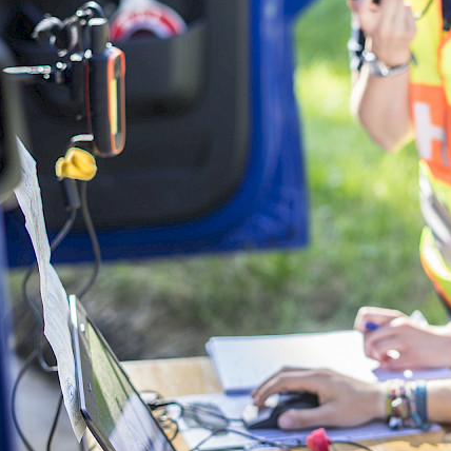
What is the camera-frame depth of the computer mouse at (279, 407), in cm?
176.9
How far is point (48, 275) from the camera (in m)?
1.116
